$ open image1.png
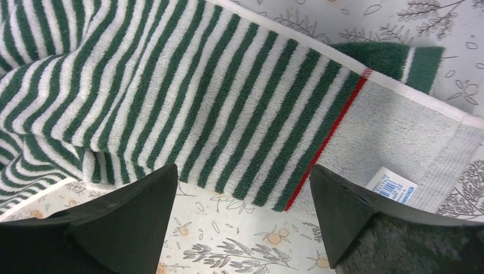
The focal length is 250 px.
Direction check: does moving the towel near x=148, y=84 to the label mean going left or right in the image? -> right
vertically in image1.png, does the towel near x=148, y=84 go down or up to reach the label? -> down
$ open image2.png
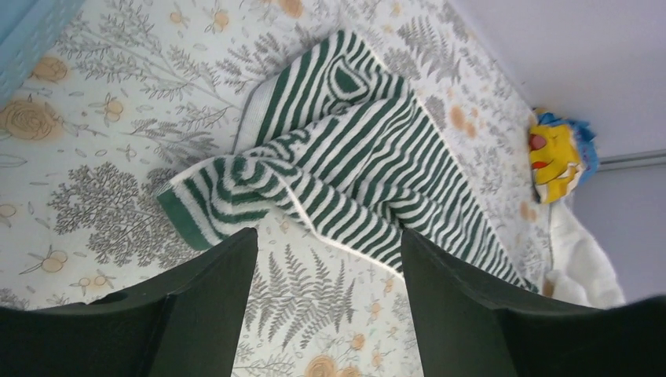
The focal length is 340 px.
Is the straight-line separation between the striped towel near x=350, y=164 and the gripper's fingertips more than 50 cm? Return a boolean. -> False
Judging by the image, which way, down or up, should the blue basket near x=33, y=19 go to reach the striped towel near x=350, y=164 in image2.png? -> down
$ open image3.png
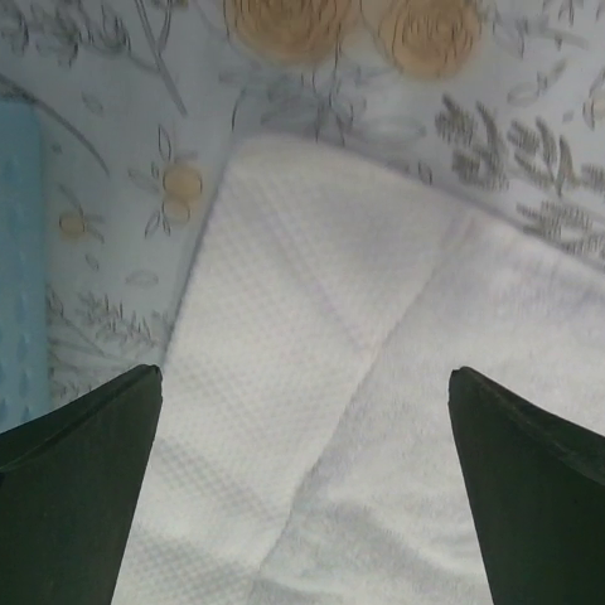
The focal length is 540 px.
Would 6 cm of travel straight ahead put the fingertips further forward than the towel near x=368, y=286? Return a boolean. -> True
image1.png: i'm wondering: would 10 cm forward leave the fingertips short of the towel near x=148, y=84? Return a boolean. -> False
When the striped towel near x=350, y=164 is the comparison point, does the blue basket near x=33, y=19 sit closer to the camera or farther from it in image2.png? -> closer
